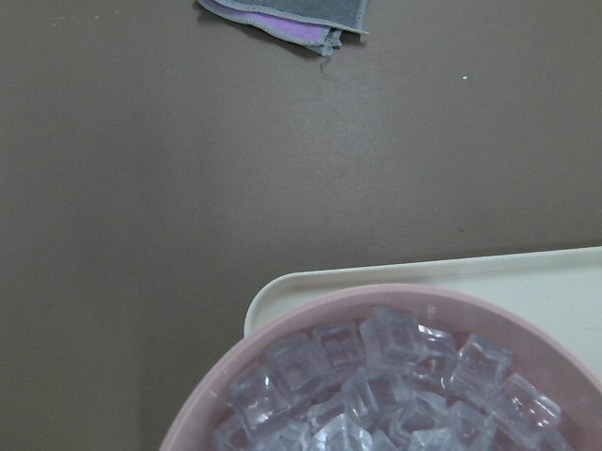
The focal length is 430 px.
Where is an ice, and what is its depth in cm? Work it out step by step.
Pixel: (480, 373)
Edges: (466, 400), (492, 342)
Span in pixels = sqrt((492 - 466)**2 + (400 - 342)**2) = 64 px
True span ~ 3.0 cm
Depth = focal length * true span / span in pixels = 430 * 3.0 / 64 = 20.2 cm
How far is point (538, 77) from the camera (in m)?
0.337
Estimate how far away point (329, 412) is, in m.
0.202
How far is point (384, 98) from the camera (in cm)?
32.9
